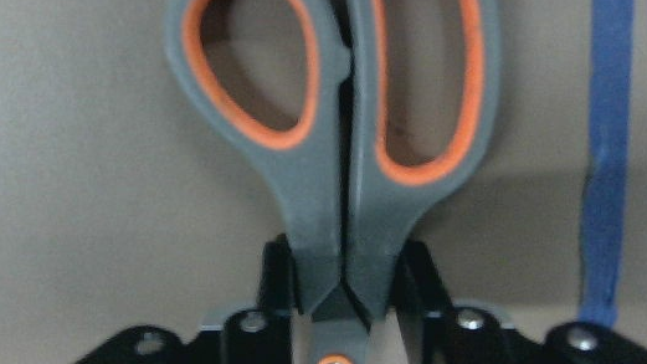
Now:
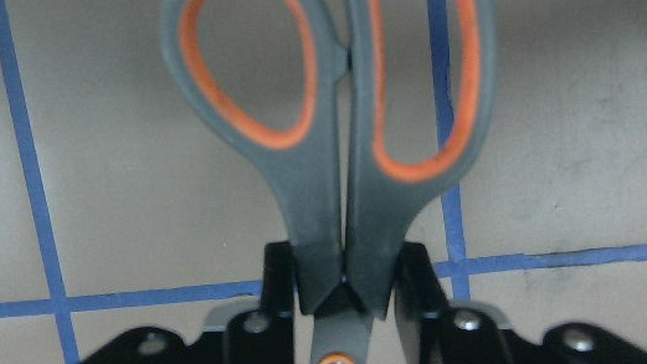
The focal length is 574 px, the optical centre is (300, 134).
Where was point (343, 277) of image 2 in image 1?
moved
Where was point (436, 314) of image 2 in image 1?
on the gripper
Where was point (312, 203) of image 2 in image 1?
moved
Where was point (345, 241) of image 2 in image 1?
moved
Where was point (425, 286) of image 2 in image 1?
on the gripper
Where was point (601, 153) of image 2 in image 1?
out of view
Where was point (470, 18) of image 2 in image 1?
moved
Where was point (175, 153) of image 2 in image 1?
out of view
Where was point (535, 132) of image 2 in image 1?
out of view
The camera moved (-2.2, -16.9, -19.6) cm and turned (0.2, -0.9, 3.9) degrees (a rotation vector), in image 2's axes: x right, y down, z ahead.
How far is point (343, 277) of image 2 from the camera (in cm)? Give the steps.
In image 1: it moved, so can't triangulate
Estimated depth ≈ 14.5 cm
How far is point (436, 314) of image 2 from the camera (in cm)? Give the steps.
In image 1: it moves with the camera, so can't triangulate
Estimated depth ≈ 11.6 cm
